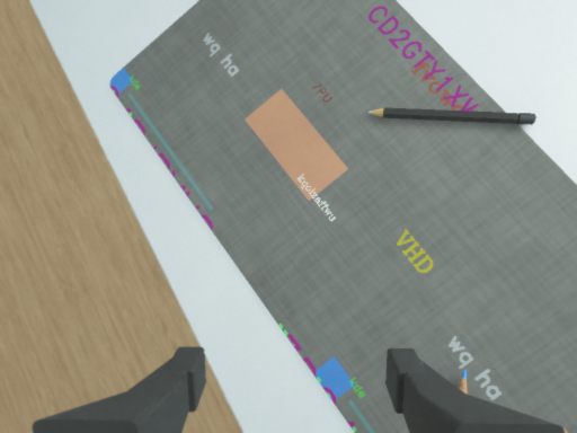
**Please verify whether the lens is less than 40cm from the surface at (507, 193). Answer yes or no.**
yes

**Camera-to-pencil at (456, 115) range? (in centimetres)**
roughly 27.3cm

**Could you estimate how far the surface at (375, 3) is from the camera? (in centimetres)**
roughly 30.1cm

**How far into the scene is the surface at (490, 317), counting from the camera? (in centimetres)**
roughly 26.2cm

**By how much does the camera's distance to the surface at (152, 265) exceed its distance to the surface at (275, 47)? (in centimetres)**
roughly 101.3cm

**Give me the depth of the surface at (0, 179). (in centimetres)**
roughly 148.4cm

